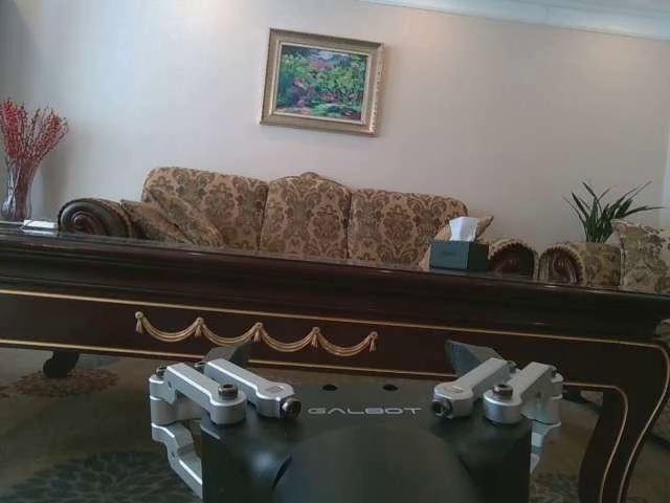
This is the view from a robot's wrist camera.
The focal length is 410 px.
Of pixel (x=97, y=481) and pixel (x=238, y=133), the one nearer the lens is pixel (x=97, y=481).
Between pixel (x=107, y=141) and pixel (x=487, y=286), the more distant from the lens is pixel (x=107, y=141).
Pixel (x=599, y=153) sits 2.8 metres from the camera.
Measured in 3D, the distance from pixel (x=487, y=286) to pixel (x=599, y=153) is 2.7 metres.
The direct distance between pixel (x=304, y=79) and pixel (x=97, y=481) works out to 2.5 metres.
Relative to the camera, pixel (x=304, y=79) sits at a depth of 2.7 metres.
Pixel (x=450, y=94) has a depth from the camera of 2.8 metres.
